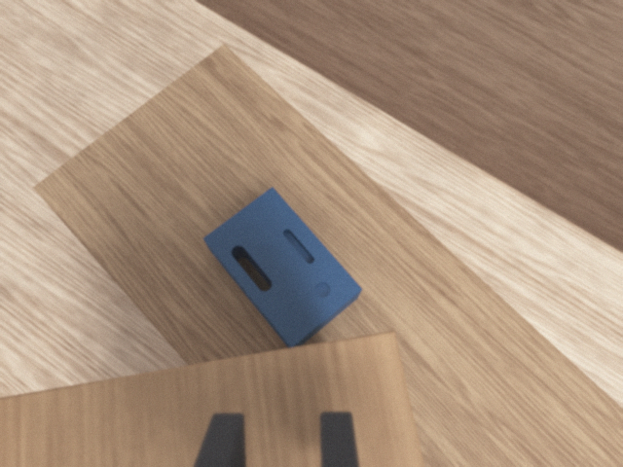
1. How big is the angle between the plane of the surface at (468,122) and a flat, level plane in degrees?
Approx. 90°
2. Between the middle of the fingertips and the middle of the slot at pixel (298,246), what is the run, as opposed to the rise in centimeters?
Approx. 12.6 cm
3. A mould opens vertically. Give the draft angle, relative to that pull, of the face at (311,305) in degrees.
Approx. 90°
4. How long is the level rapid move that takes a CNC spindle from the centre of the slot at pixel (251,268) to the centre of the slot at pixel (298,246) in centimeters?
Approx. 3.9 cm
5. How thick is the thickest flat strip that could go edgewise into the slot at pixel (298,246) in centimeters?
Approx. 0.6 cm
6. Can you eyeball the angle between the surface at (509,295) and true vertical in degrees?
Approx. 90°
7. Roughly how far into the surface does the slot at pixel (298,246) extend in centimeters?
Approx. 0.9 cm
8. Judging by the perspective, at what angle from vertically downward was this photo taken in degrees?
Approx. 19°
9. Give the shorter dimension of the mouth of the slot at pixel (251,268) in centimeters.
Approx. 1.1 cm
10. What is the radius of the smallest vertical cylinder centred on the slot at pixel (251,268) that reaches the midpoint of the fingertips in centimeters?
Approx. 11.3 cm
